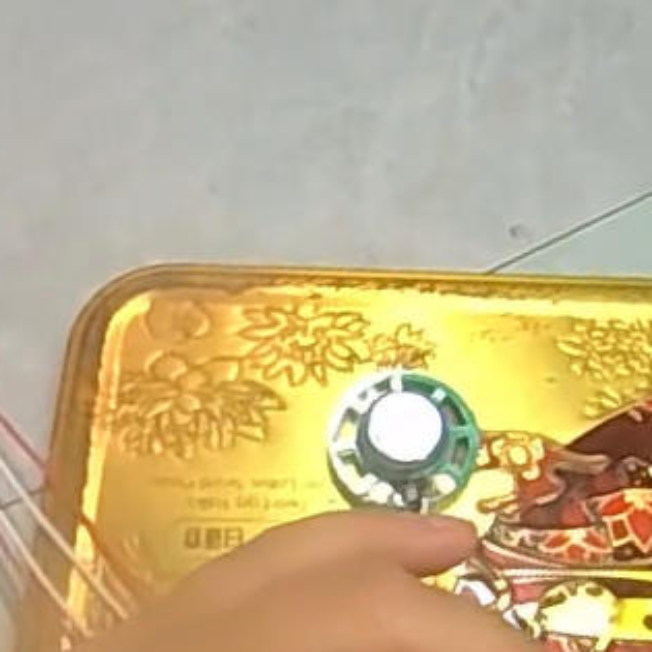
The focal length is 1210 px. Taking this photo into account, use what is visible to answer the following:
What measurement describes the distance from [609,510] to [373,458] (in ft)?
0.15

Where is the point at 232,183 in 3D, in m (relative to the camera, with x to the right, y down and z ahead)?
(-0.021, -0.032, 0.275)

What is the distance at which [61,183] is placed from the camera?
274mm

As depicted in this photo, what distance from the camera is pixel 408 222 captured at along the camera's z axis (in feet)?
0.88

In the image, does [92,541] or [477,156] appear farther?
[477,156]

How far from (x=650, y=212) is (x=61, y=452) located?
140 millimetres

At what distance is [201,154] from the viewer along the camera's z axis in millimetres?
279

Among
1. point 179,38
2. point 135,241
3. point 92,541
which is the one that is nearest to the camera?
point 92,541

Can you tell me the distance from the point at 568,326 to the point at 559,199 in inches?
1.67

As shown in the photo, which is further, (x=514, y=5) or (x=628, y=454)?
(x=514, y=5)

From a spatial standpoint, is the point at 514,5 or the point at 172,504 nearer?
the point at 172,504

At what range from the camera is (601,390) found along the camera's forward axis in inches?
9.27

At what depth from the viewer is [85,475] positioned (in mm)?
227

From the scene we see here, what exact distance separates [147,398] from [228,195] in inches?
2.33

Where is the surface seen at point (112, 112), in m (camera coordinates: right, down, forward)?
(-0.049, -0.050, 0.284)

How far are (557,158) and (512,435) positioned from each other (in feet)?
0.26

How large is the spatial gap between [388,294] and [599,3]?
4.36 inches

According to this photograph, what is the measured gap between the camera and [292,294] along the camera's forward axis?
0.804 feet

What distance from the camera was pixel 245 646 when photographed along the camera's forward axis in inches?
6.53

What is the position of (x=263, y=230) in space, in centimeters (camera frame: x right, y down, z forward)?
(-1.4, -2.1, 26.8)

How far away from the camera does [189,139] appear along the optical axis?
0.28 meters

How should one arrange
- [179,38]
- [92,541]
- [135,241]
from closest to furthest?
[92,541] < [135,241] < [179,38]

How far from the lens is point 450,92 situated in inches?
11.34
